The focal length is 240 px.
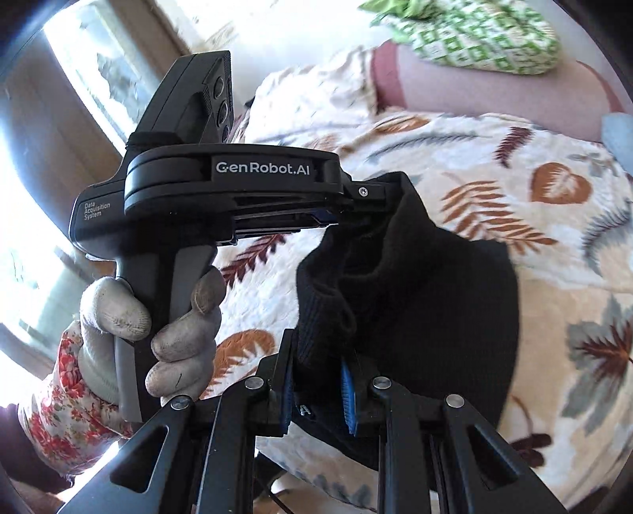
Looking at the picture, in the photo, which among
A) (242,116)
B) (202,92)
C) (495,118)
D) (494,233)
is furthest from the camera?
(242,116)

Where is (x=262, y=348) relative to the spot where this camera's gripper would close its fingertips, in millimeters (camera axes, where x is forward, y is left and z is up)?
(108, 53, -42)

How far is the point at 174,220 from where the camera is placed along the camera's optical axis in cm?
8.1

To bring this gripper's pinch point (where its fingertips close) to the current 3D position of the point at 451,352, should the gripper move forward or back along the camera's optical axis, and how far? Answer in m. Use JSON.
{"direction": "forward", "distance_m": 0.021}

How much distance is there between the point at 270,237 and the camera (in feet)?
1.113

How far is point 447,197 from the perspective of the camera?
272 millimetres

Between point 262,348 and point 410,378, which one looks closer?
point 410,378

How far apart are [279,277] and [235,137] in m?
0.637

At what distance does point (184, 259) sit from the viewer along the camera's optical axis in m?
0.095

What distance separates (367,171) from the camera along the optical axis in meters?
0.367

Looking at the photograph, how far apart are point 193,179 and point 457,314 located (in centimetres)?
18.8

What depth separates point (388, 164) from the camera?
0.359 meters

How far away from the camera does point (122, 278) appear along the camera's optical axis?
8.4cm

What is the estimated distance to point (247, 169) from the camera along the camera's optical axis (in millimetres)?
73

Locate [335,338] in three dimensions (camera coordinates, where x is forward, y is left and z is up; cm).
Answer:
(10.1, -0.9, -2.8)

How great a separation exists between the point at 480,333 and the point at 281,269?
0.742 feet

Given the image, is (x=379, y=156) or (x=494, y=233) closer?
(x=494, y=233)

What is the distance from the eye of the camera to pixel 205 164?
6.7 cm

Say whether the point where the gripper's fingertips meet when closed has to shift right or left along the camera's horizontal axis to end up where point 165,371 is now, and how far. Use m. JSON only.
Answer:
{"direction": "left", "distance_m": 0.070}

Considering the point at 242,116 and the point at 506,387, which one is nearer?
the point at 506,387

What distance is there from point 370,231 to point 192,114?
11.5 cm

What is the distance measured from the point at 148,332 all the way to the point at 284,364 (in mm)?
62

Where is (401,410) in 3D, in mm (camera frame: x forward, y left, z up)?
(63, -27, -43)

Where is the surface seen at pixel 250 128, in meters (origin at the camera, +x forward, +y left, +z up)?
(0.623, 0.188, 0.436)

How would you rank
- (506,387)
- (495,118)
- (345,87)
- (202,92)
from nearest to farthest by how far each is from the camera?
(202,92), (506,387), (495,118), (345,87)

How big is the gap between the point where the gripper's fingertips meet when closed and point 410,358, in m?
0.078

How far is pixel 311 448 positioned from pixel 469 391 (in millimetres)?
136
